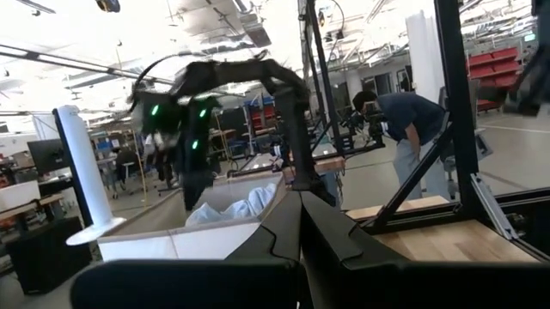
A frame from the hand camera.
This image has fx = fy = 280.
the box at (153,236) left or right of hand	left
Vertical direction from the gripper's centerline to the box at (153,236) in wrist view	down
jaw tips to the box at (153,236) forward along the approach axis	0.251 m
